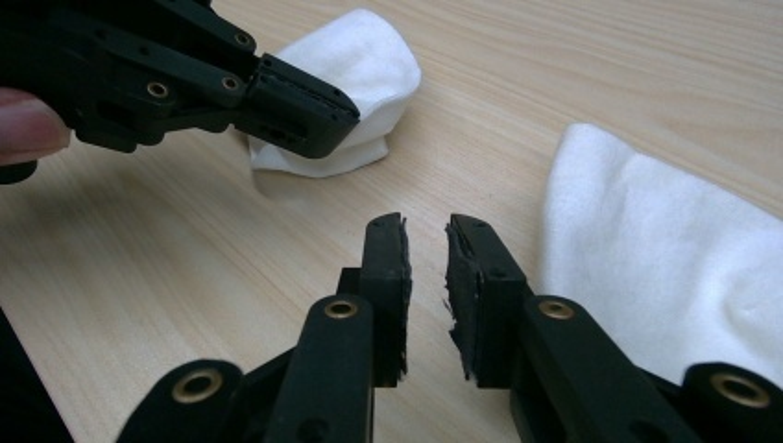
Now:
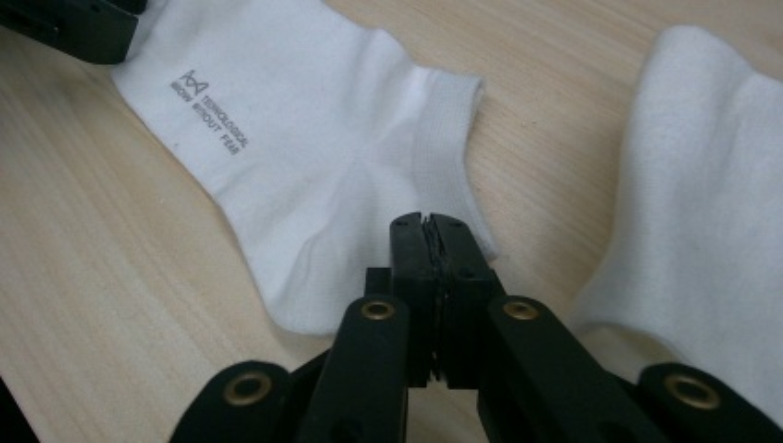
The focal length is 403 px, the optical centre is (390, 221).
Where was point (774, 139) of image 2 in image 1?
[655, 199]
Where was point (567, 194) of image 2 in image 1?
[518, 250]
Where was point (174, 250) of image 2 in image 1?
[205, 307]
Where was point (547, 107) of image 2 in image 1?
[500, 183]
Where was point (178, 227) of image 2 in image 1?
[208, 289]
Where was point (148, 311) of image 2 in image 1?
[183, 357]
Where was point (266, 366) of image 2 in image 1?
on the gripper
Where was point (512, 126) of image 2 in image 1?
[473, 199]
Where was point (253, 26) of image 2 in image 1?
hidden
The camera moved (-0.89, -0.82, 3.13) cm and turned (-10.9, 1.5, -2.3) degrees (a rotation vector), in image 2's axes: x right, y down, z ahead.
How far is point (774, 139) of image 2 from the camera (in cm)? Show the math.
In image 1: (655, 199)
Lens distortion: small
Corrected for the turn = (655, 199) rotated by (10.9, -1.5, 2.3) degrees = (649, 132)
Shift in x = 649 - 774 = -125 px
Pixels from centre = 649 - 390 = 259 px
Depth = (focal length × move right - pixels from centre × move ahead) / shift = (403 × (-0.89) - 259 × 3.13) / (-125) = (-358.67 - 810.67) / (-125) = -1169.34 / (-125) = 9.4 cm
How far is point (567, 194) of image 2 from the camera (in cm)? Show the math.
In image 1: (518, 250)
Lens distortion: small
Corrected for the turn = (518, 250) rotated by (10.9, -1.5, 2.3) degrees = (507, 178)
Shift in x = 507 - 567 = -60 px
Pixels from centre = 507 - 390 = 117 px
Depth = (focal length × move right - pixels from centre × move ahead) / shift = (403 × (-0.89) - 117 × 3.13) / (-60) = (-358.67 - 366.21) / (-60) = -724.88 / (-60) = 12.1 cm
